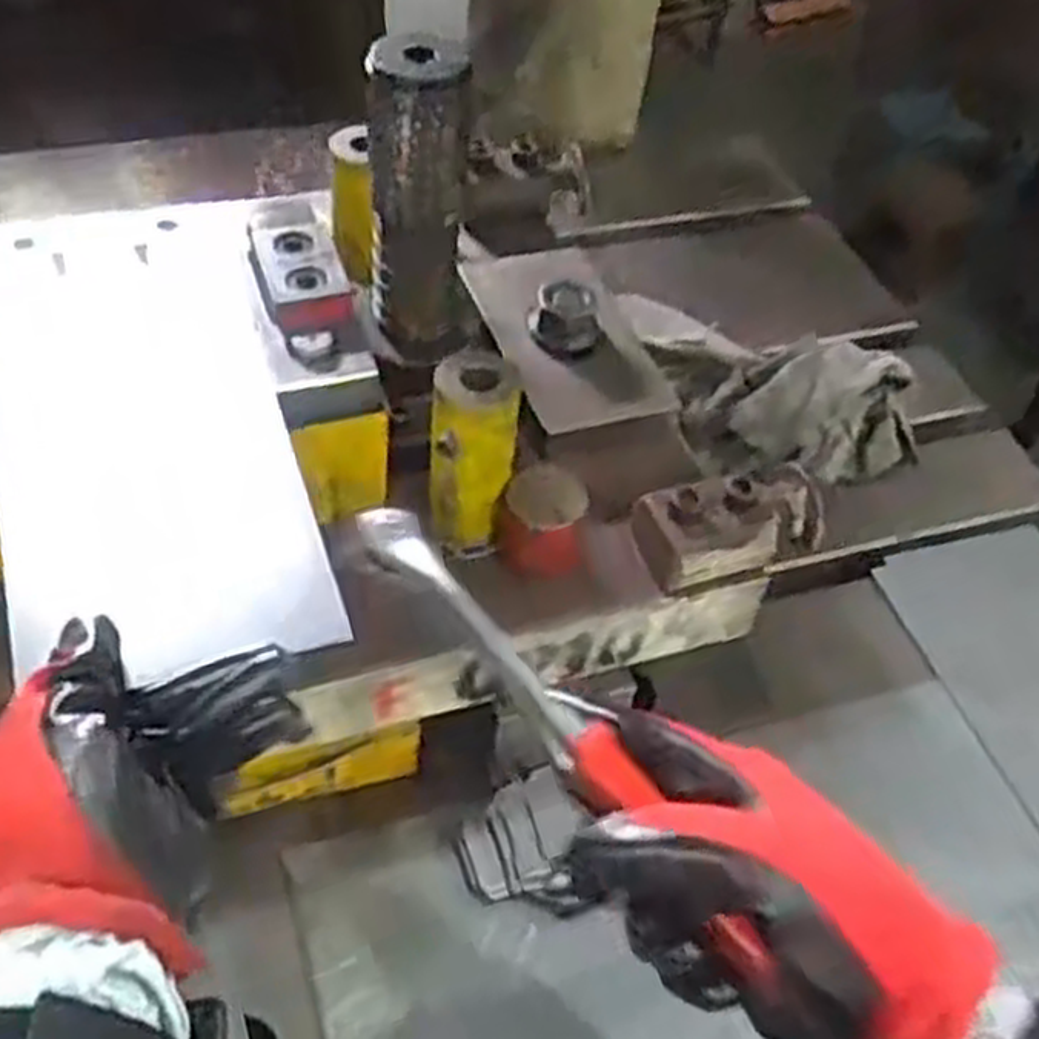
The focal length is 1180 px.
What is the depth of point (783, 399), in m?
0.812
